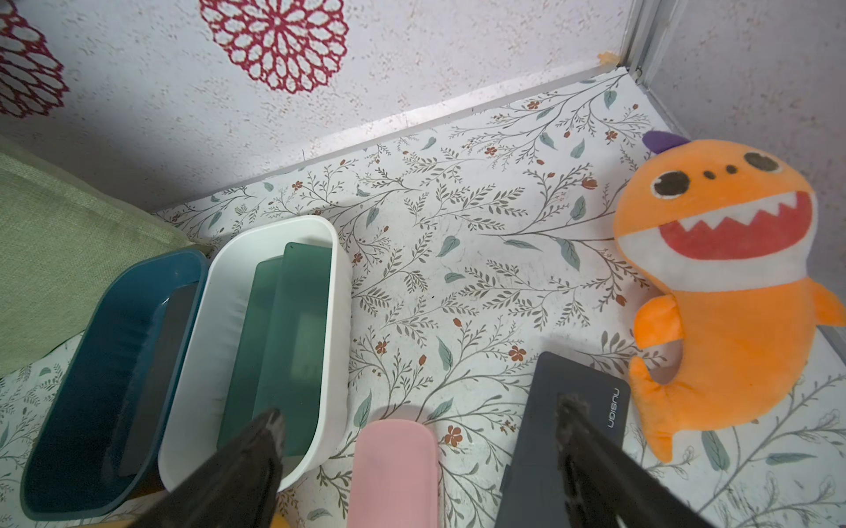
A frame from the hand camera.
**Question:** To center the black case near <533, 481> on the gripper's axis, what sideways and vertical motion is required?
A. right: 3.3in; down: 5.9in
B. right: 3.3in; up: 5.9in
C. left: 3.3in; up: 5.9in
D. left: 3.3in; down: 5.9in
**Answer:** A

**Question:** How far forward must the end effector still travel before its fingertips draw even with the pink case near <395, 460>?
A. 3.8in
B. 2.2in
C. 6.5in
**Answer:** A

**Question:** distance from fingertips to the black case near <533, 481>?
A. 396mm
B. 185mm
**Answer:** B

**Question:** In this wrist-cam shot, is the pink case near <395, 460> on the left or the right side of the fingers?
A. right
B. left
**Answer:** B

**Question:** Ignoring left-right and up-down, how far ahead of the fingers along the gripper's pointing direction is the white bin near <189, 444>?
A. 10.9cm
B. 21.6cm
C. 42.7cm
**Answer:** A

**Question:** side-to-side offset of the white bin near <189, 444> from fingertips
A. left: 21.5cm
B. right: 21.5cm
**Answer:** A

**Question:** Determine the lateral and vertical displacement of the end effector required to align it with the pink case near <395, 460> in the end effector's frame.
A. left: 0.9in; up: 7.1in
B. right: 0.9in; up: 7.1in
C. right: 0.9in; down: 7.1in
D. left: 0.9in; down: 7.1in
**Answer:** D

